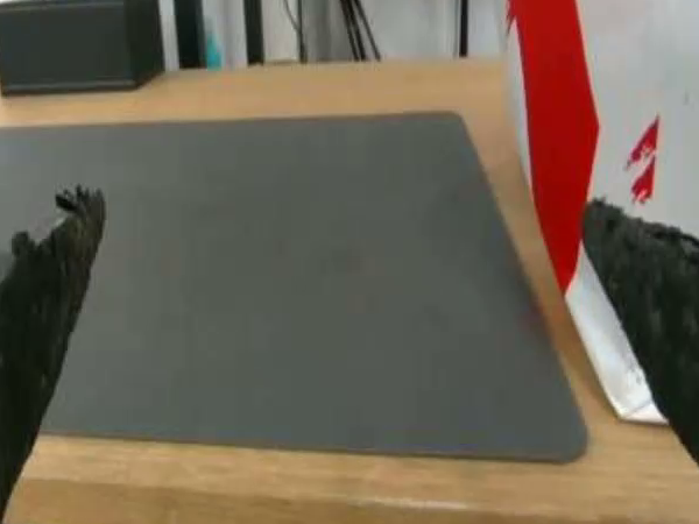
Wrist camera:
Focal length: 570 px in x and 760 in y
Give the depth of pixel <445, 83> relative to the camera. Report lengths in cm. 68.9 centimeters
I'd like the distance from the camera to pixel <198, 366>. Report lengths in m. 0.280 meters
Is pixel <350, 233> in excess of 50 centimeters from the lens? no
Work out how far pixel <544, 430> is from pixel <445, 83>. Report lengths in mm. 495 millimeters
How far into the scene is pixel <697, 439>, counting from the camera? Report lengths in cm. 9.8 centimeters
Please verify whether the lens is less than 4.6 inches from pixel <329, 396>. no
